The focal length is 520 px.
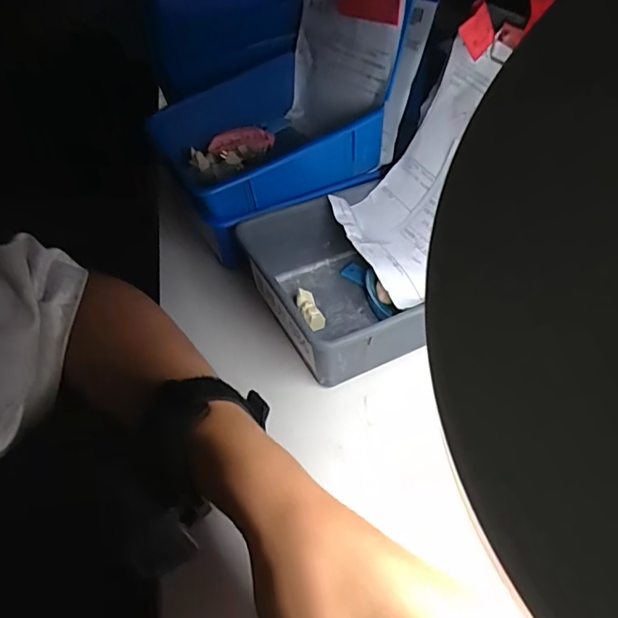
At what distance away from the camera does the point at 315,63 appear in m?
0.516

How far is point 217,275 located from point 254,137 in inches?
5.56

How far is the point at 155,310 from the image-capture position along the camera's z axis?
33.4cm

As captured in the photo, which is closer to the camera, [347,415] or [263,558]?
[263,558]

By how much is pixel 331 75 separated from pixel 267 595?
43.7 centimetres

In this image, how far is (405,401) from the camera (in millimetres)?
380

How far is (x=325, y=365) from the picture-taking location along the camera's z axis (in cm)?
36.2

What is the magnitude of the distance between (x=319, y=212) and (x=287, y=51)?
194mm

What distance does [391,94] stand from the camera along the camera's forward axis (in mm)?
435

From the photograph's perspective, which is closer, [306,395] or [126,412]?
[126,412]

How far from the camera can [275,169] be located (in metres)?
0.411

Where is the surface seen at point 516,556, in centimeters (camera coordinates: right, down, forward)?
(13.6, 16.2, 34.0)

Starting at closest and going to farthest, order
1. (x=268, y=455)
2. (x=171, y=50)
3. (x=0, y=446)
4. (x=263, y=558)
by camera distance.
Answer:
(x=263, y=558)
(x=268, y=455)
(x=0, y=446)
(x=171, y=50)

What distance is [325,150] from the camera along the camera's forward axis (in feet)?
1.398

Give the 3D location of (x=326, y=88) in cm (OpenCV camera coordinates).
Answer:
(1.7, -21.0, 49.4)

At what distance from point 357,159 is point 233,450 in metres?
0.307

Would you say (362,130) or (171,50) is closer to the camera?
(362,130)

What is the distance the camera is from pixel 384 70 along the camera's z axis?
427 millimetres

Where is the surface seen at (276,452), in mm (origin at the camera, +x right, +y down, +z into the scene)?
(-15, 66, 237)

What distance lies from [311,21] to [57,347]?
14.70 inches

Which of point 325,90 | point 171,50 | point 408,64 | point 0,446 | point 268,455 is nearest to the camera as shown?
point 268,455

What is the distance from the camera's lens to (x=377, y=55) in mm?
428

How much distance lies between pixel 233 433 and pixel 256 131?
355 mm
